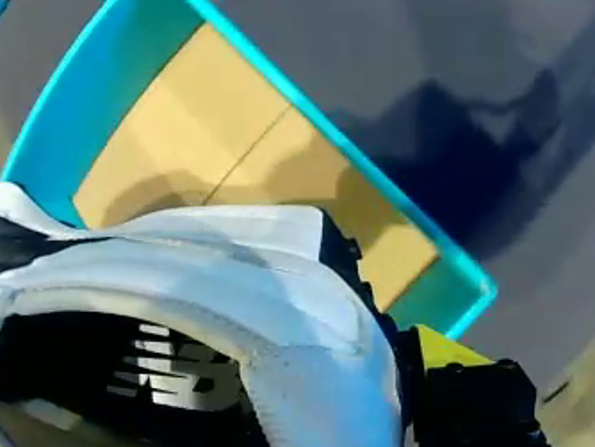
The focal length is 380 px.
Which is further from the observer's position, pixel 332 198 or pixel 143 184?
pixel 143 184

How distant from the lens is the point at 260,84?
0.364m

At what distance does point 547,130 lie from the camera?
0.323 meters

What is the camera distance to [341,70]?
354 millimetres

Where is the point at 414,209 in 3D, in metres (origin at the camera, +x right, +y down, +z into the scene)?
(0.072, -0.008, 0.226)

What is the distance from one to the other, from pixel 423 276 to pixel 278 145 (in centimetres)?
19.4

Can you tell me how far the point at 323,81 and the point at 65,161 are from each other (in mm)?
299

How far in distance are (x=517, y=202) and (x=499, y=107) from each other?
101mm

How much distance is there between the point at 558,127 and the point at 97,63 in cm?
47.0

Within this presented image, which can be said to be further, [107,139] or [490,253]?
[107,139]

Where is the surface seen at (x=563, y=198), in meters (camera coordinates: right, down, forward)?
(0.281, -0.021, 0.329)

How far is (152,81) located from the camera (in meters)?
0.385

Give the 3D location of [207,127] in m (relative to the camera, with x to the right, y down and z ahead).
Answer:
(-0.097, -0.097, 0.380)

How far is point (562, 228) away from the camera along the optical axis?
0.333 m

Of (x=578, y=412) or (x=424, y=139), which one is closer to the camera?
(x=424, y=139)

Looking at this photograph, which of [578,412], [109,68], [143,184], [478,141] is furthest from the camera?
[578,412]

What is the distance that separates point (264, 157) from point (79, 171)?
237mm

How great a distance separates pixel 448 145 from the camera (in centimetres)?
34.5

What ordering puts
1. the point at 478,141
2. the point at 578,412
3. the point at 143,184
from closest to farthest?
the point at 478,141 < the point at 143,184 < the point at 578,412

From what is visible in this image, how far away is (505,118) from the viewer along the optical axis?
1.083ft

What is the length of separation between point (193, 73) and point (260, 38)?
82 millimetres

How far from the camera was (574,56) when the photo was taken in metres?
0.303

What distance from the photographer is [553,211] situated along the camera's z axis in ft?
1.092
